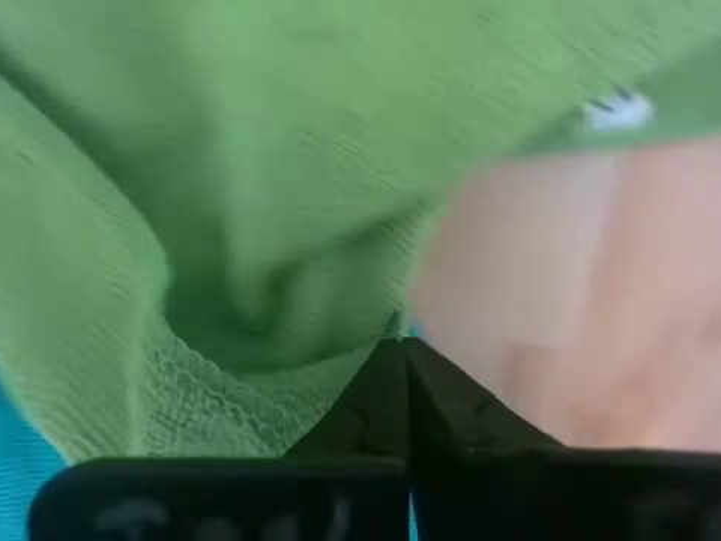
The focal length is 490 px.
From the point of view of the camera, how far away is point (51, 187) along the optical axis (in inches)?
4.05

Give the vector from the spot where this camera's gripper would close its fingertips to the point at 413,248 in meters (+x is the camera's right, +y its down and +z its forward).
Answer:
(0.006, -0.025, 0.016)

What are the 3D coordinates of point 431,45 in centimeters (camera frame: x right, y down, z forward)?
(1.7, -5.3, 11.4)

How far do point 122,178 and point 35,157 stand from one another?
0.68 inches

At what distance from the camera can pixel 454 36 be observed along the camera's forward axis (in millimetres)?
115

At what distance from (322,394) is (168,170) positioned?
0.215ft

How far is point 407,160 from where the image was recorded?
0.118m

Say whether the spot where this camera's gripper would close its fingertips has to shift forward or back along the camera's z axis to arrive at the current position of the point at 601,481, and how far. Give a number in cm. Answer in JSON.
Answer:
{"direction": "back", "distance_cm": 7.5}

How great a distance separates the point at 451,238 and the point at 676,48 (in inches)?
2.83

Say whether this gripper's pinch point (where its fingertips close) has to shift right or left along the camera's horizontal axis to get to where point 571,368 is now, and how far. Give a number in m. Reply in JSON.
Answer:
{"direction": "right", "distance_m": 0.056}

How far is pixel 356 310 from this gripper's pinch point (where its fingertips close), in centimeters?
1.9

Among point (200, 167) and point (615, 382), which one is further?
point (615, 382)

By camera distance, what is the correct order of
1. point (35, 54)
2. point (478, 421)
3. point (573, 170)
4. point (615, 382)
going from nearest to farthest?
point (478, 421) → point (35, 54) → point (573, 170) → point (615, 382)

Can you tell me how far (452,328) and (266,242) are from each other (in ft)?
0.191

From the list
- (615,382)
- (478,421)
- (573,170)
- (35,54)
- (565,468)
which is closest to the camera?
(565,468)

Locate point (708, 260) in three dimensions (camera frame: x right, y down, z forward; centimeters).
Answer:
(10.3, -0.3, 14.5)

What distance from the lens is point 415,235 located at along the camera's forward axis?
124 millimetres

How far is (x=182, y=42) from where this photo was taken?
105mm

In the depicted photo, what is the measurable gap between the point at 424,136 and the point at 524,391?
83 millimetres

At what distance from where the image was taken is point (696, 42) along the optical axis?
12.2 centimetres

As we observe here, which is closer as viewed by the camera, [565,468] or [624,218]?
[565,468]

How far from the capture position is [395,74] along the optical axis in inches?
4.48

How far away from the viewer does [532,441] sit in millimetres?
62

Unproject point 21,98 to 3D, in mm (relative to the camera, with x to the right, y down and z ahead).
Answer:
(-72, -37, 100)

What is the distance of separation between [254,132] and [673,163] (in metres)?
0.113

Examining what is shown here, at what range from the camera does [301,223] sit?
0.116 meters
